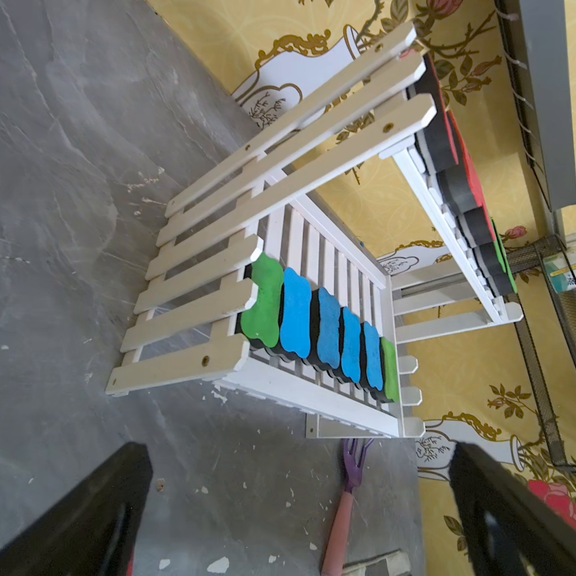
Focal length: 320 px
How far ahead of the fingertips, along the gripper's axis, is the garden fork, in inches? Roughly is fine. 7 inches
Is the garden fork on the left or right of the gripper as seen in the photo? right
